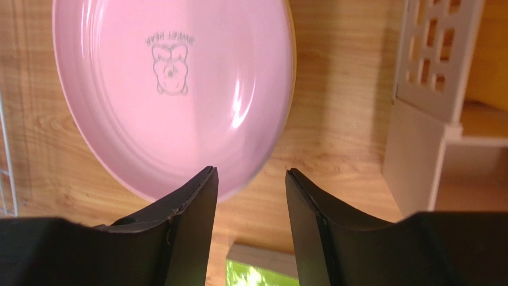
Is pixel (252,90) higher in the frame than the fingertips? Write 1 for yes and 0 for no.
1
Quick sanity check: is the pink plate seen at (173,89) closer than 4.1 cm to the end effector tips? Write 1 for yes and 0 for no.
0
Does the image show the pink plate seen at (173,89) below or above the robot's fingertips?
above
